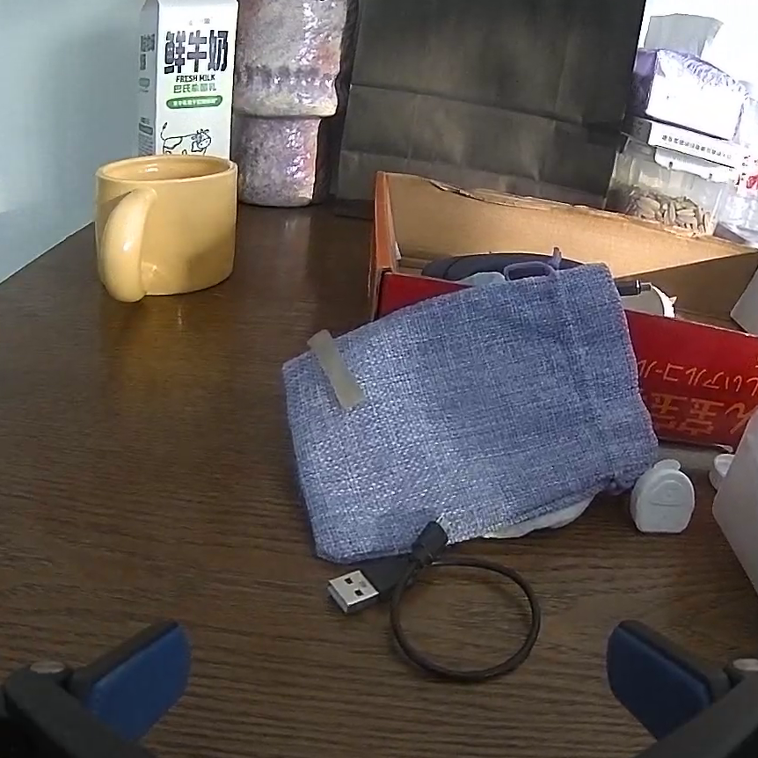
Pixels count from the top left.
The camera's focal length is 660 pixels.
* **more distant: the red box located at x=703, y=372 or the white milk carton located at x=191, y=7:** white milk carton
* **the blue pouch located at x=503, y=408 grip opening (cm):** 9.4
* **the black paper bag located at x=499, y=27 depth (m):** 0.492
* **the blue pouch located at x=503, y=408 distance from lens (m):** 0.251
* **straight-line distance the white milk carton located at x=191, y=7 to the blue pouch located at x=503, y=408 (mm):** 460
